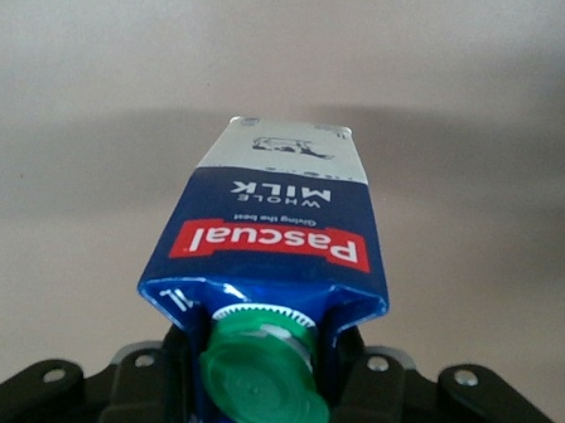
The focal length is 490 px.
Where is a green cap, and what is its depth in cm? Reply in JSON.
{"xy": [254, 364], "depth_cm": 11.7}
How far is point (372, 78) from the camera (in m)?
0.449
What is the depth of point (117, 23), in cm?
43.7
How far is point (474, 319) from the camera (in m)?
0.514
